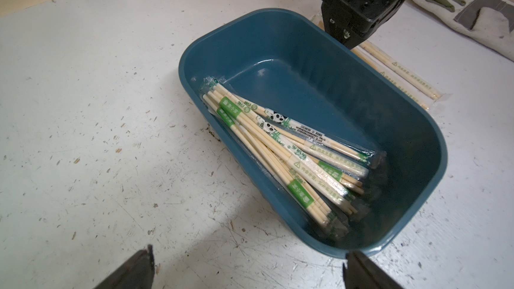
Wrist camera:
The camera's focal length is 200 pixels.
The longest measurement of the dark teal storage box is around ten inches.
